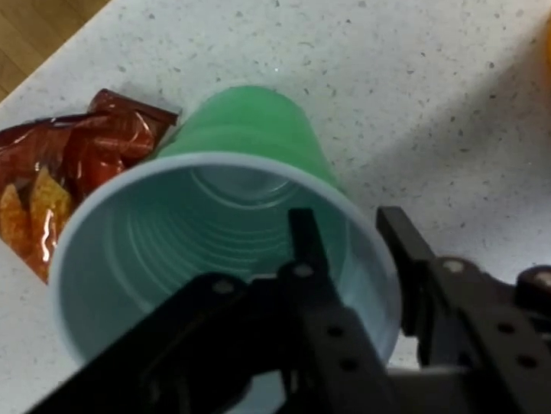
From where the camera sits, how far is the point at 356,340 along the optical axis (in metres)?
0.097

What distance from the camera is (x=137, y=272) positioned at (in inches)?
6.95

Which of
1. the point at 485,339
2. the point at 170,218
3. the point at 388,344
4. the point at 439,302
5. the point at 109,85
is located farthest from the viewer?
the point at 109,85

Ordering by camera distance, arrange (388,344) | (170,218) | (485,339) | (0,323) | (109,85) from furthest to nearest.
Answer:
(0,323) > (109,85) > (170,218) > (388,344) > (485,339)

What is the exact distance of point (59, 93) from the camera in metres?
0.235

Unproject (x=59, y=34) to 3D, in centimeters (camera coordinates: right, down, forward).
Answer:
(-42.5, -33.9, 107.1)

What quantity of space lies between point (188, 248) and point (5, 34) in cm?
106.2

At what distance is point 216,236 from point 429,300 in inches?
4.67

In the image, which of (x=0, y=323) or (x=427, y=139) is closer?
(x=427, y=139)

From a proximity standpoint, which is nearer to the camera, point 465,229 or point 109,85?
point 109,85

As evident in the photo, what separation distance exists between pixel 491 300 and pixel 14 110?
0.208 m

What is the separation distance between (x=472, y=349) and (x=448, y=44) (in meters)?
0.159

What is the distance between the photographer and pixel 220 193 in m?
0.246

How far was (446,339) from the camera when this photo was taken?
0.115 meters

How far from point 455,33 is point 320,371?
0.577ft

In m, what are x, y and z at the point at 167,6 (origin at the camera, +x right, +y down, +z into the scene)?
(-0.043, -0.080, 0.218)

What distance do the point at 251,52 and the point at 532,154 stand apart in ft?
0.418

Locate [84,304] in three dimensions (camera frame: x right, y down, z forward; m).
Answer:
(-0.051, 0.026, 0.147)

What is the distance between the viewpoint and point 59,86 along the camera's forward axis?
23.3 centimetres

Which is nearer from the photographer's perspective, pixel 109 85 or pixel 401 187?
pixel 109 85

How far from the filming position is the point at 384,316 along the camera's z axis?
147 mm

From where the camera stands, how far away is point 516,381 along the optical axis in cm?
8.6

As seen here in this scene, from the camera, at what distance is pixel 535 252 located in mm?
267
